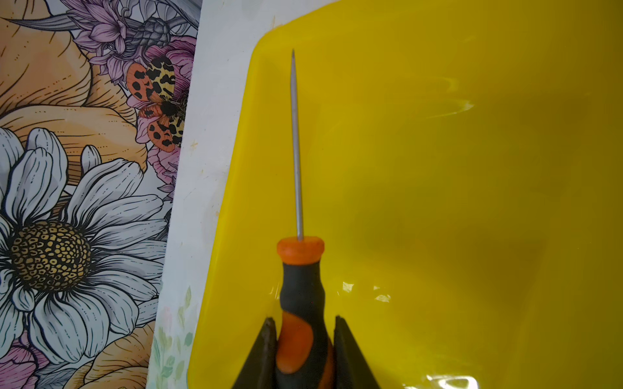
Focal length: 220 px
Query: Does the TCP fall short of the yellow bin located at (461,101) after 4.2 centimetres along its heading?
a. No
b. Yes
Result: b
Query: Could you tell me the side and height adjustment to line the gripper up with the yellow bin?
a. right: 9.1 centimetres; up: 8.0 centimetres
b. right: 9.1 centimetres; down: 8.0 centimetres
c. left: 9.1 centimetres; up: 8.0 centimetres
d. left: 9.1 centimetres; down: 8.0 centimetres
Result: a
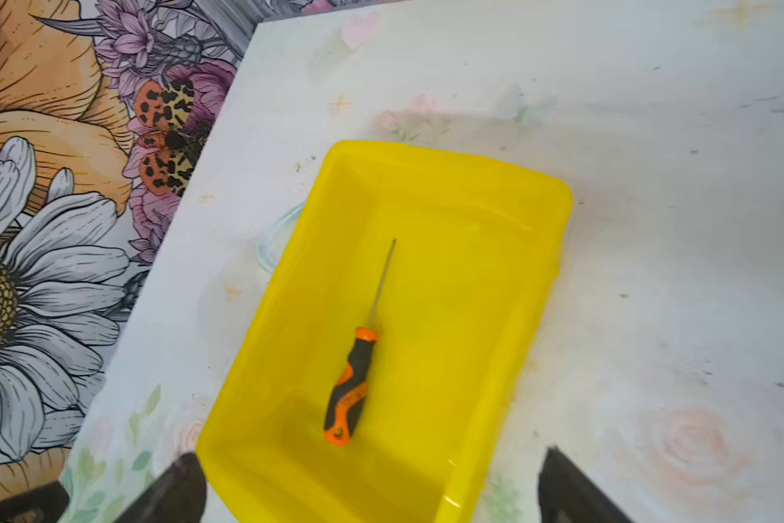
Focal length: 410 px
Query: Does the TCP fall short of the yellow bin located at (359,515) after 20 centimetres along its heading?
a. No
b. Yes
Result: a
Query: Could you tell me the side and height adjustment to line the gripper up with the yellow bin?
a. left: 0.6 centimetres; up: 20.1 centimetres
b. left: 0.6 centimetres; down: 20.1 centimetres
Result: b
